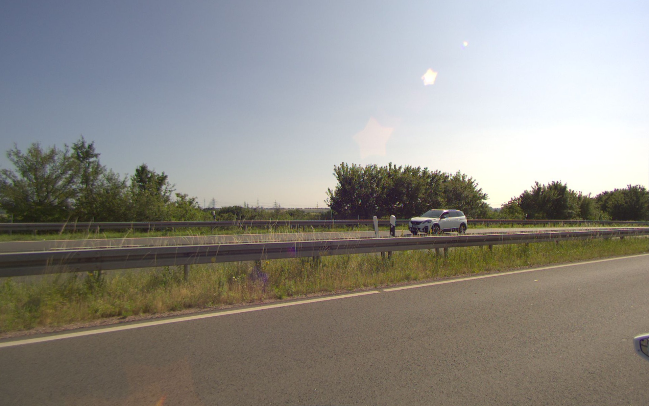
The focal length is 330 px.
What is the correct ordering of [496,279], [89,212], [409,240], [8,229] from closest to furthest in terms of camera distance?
1. [496,279]
2. [409,240]
3. [8,229]
4. [89,212]

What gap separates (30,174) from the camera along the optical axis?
18833 mm

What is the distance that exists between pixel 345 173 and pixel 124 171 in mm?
16010

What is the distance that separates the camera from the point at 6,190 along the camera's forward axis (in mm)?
17678

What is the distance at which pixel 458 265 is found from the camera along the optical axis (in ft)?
27.3

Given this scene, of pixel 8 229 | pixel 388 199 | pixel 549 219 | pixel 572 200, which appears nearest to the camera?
pixel 8 229

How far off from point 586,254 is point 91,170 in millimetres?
24070

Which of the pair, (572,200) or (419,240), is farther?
(572,200)

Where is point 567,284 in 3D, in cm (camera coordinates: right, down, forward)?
(477, 150, 661)

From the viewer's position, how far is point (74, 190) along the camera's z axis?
18937 millimetres

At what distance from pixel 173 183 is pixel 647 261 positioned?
24053 millimetres

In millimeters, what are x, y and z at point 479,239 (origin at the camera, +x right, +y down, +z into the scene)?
(4339, 916, 9478)

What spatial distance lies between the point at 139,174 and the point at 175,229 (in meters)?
5.93

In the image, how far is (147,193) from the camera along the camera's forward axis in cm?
1972

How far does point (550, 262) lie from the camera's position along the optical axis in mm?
9162

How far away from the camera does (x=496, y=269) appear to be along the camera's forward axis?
8035 mm

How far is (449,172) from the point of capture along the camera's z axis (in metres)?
37.2

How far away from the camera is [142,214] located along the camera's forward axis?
66.9 ft

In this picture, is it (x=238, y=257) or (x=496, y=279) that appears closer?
(x=238, y=257)

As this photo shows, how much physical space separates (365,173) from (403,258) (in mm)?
23692

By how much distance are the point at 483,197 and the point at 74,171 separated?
3781 centimetres

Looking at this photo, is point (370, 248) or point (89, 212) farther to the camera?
point (89, 212)

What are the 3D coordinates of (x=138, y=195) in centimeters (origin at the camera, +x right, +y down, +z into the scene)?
(-1115, -56, 1973)
